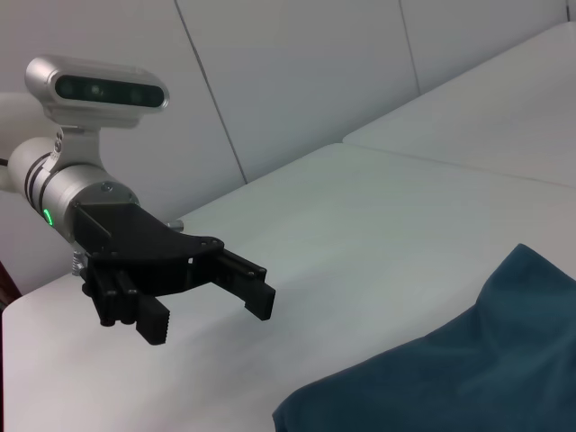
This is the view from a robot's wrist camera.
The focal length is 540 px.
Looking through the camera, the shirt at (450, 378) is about 0.37 m away.
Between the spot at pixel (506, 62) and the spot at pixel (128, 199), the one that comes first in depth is the spot at pixel (128, 199).
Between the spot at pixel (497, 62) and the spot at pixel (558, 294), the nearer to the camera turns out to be the spot at pixel (558, 294).
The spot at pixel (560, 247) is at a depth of 0.48 m.
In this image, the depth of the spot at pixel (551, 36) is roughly 1.06 m.
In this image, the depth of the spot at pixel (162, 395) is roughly 0.47 m.
